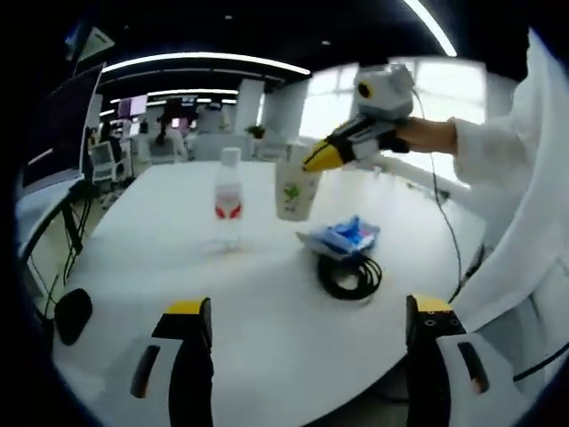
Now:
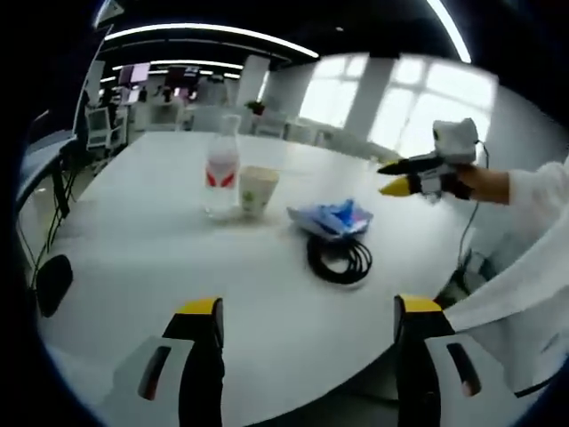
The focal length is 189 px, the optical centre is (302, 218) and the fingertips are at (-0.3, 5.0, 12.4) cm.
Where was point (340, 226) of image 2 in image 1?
[348, 244]
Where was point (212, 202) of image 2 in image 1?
[222, 233]
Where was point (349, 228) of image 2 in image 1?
[357, 244]
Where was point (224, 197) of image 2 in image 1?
[233, 228]
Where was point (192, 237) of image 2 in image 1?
[205, 268]
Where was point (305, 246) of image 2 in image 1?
[316, 268]
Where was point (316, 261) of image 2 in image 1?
[327, 282]
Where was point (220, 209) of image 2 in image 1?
[230, 240]
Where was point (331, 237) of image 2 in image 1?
[340, 257]
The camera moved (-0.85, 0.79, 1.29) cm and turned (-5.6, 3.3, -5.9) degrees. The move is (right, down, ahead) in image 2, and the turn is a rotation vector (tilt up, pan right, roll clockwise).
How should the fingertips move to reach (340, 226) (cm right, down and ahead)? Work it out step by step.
Same point in image 1: (348, 244)
Lens distortion: small
Without the rotation = (348, 244) rotated by (5.6, -3.3, 5.9) degrees = (334, 229)
Shift in x = 334 − 340 = -6 px, too small to triangulate
Depth ≈ 30.6 cm
Right of the camera = (x − centre x) × depth / focal length = (340 − 302) × 30.6 / 189 = 6.2 cm
Down from the camera = (y − centre y) × depth / focal length = (226 − 218) × 30.6 / 189 = 1.3 cm
From the fingertips = (right, down, depth) − fingertips = (6.2, 1.3, 30.6) − (-0.3, 5.0, 12.4) = (6.5, -3.7, 18.2) cm
Would the fingertips close on that exact spot? no
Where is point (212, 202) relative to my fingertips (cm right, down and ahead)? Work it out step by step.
Same point in image 1: (222, 233)
Lens distortion: small
Without the rotation = (222, 233) rotated by (5.6, -3.3, 5.9) degrees = (209, 206)
Shift in y = 206 − 202 = 4 px, too small to triangulate
Depth ≈ 29.3 cm
Right of the camera ≈ -15.1 cm
Down from the camera ≈ -2.8 cm
From the fingertips = (right, down, depth) − fingertips = (-15.1, -2.8, 29.3) − (-0.3, 5.0, 12.4) = (-14.8, -7.8, 16.9) cm
Would the fingertips close on that exact spot? no
